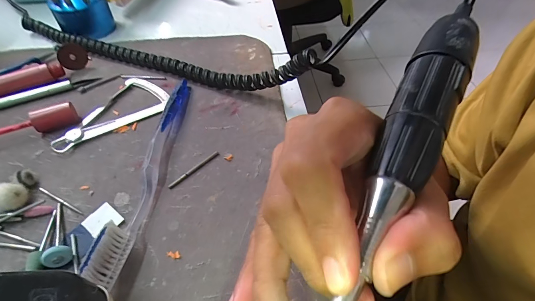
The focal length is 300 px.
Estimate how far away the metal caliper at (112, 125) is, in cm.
25.7
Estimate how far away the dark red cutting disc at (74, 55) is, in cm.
30.0
